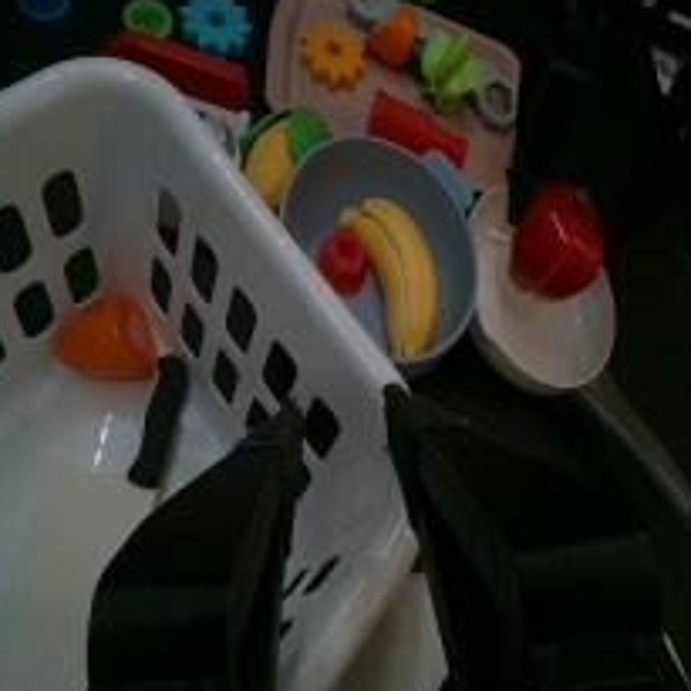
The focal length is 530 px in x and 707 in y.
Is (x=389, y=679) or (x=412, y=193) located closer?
(x=389, y=679)

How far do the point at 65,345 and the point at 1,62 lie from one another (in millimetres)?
191

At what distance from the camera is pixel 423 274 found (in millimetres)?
347

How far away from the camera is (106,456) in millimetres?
279

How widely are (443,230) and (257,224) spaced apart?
0.18 metres

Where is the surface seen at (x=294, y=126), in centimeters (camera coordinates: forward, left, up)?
(36.5, 3.5, 11.5)

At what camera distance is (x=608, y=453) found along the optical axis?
14.75 inches

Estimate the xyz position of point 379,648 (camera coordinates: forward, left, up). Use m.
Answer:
(0.264, -0.017, -0.113)

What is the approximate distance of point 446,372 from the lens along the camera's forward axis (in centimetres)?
36.1

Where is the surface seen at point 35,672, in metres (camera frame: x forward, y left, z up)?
(0.232, 0.138, -0.109)

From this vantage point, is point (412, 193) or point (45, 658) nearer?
point (45, 658)

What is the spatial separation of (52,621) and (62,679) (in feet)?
0.07

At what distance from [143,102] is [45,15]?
233 millimetres

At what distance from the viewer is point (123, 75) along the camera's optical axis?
0.22 meters

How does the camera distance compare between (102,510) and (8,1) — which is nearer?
(102,510)

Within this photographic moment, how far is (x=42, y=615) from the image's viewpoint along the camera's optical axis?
0.24 metres

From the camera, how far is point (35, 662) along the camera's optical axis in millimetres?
233

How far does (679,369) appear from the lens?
42.4cm

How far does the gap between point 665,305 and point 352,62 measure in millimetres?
305

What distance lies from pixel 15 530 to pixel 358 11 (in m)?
0.40

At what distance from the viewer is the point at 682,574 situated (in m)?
0.36
